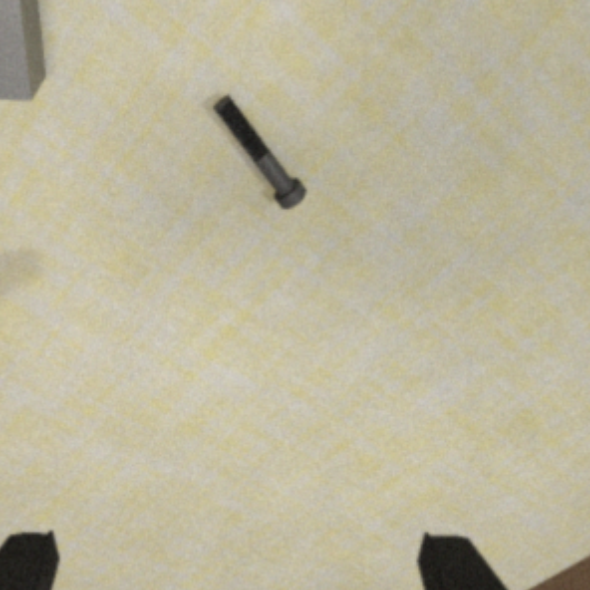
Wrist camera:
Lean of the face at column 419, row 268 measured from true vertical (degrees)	90
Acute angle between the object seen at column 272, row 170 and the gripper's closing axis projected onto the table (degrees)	53
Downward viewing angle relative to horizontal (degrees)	56
